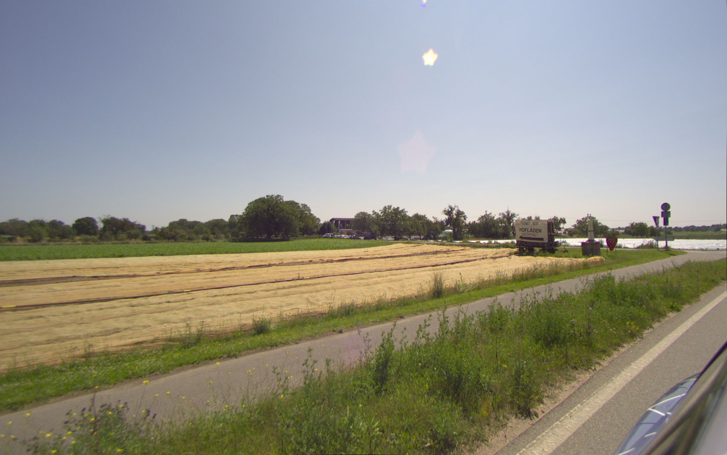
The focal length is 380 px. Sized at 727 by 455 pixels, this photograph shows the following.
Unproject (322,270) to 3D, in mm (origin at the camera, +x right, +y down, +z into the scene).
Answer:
(-2333, 2962, 24208)

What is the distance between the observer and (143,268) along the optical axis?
96.4 ft

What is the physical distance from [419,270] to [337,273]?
502 centimetres

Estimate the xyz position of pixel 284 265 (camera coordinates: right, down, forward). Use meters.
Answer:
(-6.07, 3.30, 30.59)

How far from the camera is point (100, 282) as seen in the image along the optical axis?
19850 mm

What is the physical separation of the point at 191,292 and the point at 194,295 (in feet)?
4.63

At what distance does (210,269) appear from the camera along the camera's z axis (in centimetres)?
2836

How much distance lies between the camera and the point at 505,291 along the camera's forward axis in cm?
1194

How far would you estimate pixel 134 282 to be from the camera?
1967 cm

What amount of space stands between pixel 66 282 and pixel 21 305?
9.78 meters

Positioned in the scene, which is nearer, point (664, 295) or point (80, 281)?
point (664, 295)

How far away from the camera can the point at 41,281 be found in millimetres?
21815

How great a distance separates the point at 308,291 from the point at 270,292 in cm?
158

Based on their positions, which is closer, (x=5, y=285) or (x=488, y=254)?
(x=5, y=285)

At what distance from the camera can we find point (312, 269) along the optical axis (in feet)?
84.7

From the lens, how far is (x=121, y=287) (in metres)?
17.6

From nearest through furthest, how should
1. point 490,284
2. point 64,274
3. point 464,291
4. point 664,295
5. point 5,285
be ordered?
point 664,295 < point 464,291 < point 490,284 < point 5,285 < point 64,274

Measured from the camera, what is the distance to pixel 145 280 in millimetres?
20860

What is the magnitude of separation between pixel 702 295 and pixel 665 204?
82.3ft

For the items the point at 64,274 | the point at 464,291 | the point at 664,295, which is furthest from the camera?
the point at 64,274

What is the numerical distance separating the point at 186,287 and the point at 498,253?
93.8ft

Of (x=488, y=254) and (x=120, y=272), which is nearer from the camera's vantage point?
(x=120, y=272)

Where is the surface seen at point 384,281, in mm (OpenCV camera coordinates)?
(1294, 2753, 18533)
